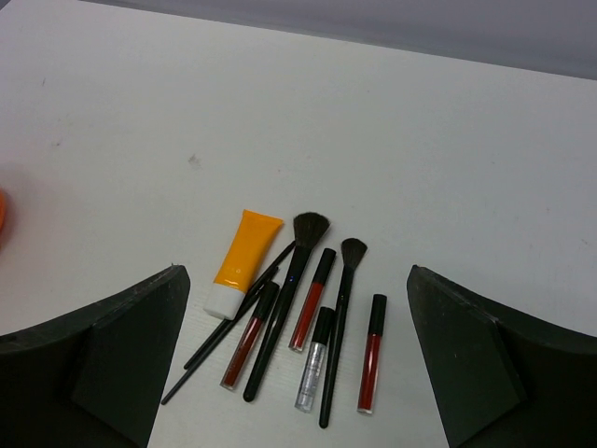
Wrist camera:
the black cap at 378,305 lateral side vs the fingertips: Right
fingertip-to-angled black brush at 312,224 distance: 9 inches
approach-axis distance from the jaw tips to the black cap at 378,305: 3 inches
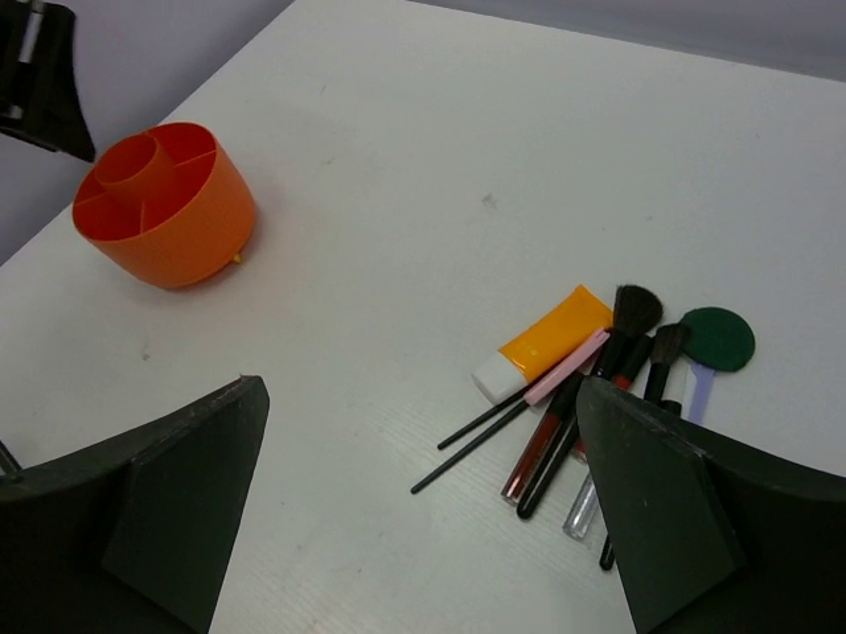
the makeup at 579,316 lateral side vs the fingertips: Right
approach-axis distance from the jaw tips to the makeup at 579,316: 7 inches
